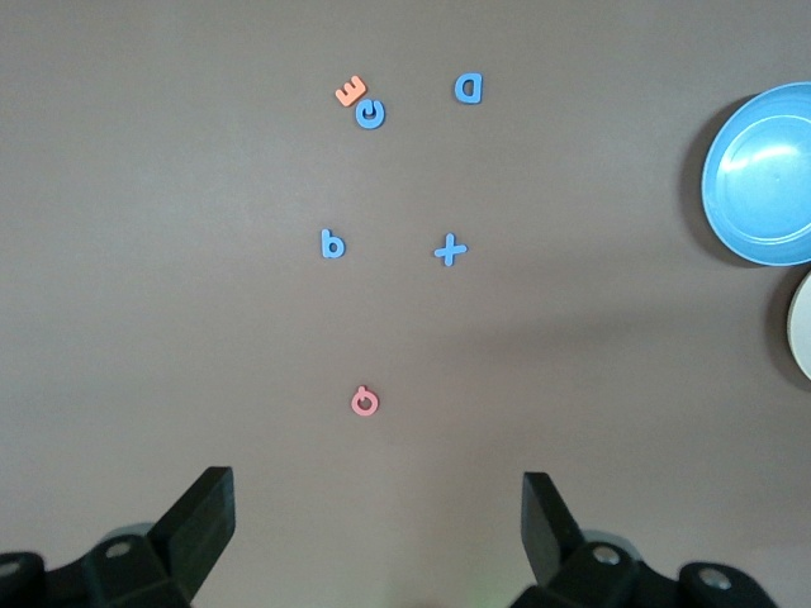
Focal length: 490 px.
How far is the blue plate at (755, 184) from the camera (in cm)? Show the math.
Actual span ≈ 18.1 cm
Edge pixels: (756, 96), (756, 261)
Span in the image = 261 - 96 = 165 px
Depth = focal length · actual span / span in the image = 490 · 18.1 / 165 = 53.8 cm
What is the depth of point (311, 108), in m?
0.56
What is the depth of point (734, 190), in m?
0.56
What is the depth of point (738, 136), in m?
0.55
